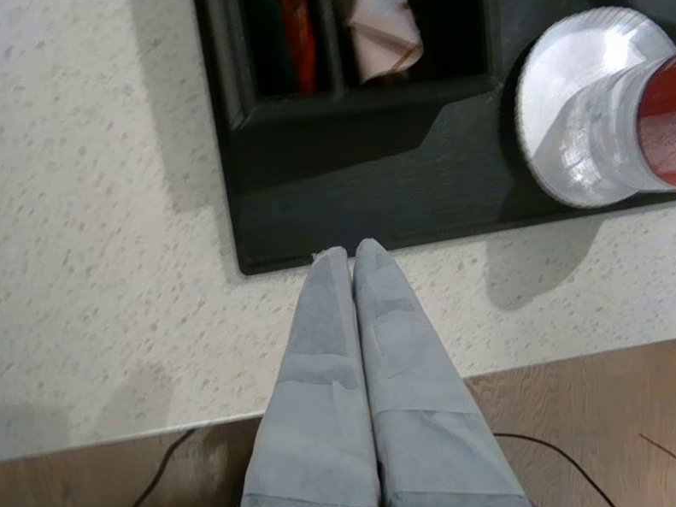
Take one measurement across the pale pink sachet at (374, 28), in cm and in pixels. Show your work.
True size ≈ 2.6 cm
Endpoints: (352, 34), (413, 19)
Apparent size = √((413 - 352)² + (34 - 19)²) = 63 px
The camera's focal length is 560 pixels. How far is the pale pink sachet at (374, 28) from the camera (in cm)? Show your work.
Distance = focal length × true size / apparent size = 560 × 2.6 / 63 = 23.1 cm
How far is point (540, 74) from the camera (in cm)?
30.3
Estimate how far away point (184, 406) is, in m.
0.315
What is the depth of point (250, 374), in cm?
31.7
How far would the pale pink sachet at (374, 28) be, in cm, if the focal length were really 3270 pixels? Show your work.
Distance = focal length × true size / apparent size = 3270 × 2.6 / 63 = 135.0 cm
